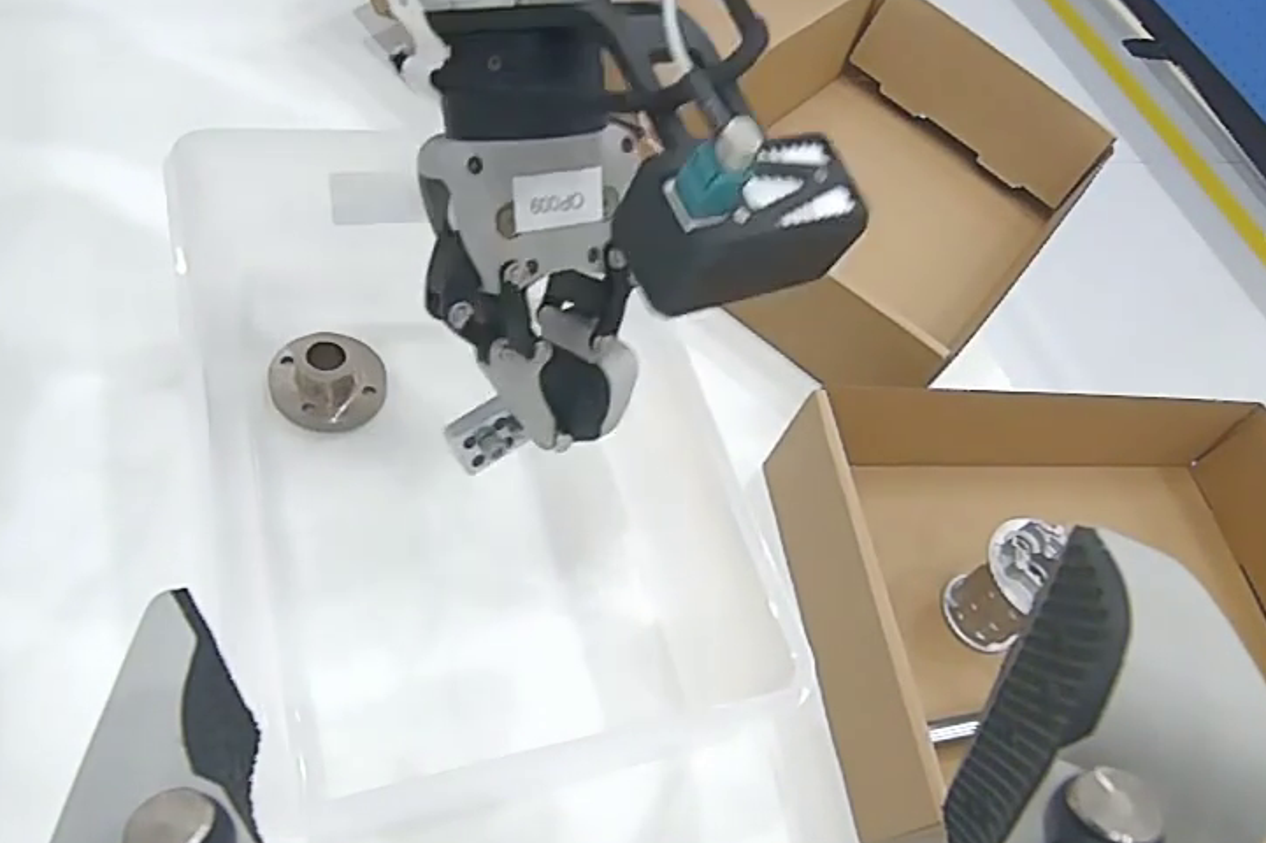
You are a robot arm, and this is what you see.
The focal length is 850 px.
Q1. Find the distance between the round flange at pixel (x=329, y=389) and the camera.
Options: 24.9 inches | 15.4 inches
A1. 15.4 inches

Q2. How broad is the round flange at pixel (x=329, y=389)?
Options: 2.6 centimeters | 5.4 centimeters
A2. 5.4 centimeters

